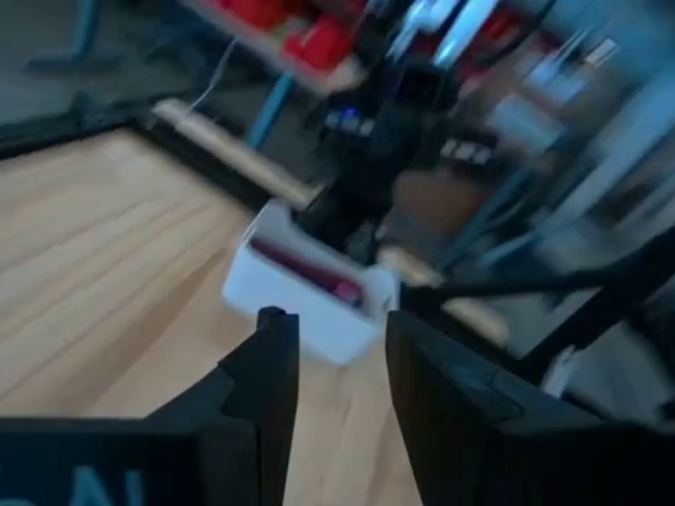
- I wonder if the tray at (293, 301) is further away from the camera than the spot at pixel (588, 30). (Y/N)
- N
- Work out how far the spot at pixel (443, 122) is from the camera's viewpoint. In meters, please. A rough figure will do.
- approximately 0.5 meters
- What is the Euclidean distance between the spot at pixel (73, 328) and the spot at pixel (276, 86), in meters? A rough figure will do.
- approximately 2.0 meters
